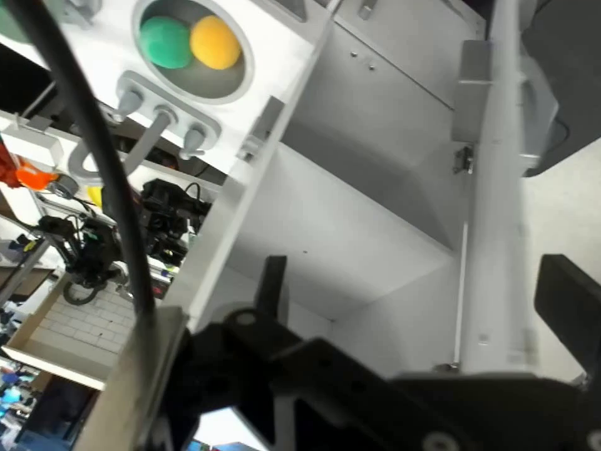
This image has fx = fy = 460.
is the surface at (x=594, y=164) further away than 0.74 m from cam Yep
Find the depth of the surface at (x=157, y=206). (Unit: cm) 123.4 cm
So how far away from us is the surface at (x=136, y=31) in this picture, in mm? 607 mm
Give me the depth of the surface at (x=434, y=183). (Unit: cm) 67.6 cm
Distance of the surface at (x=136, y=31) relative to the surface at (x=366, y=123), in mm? 341 mm
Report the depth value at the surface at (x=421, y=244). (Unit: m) 0.514 m
